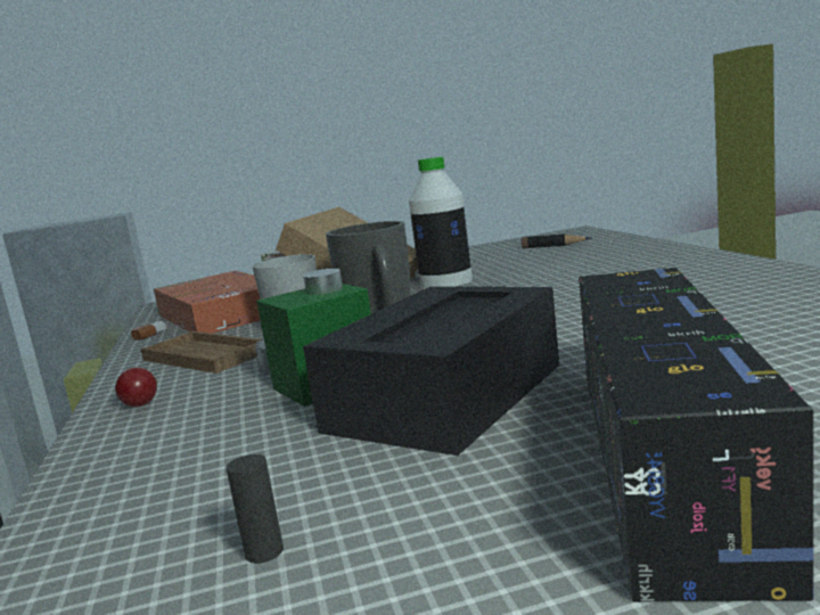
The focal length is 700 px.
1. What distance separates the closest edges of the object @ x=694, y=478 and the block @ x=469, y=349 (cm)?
3.0
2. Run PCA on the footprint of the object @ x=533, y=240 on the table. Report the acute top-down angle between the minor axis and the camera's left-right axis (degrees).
65
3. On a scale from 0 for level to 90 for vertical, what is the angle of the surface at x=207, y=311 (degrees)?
90
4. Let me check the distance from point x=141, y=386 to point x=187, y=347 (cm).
15.7
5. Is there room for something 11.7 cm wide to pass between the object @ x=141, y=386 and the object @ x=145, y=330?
yes
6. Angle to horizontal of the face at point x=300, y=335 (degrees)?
90
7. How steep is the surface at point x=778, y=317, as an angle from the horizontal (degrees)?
0
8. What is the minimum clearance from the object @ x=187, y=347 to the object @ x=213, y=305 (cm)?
1.8
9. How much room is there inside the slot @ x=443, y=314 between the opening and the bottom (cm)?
0.4
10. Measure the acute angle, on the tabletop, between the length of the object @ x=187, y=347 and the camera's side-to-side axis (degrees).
39
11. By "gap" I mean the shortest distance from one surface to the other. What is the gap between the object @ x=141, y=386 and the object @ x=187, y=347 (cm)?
5.7
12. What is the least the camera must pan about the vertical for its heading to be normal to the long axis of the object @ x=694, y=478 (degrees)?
80
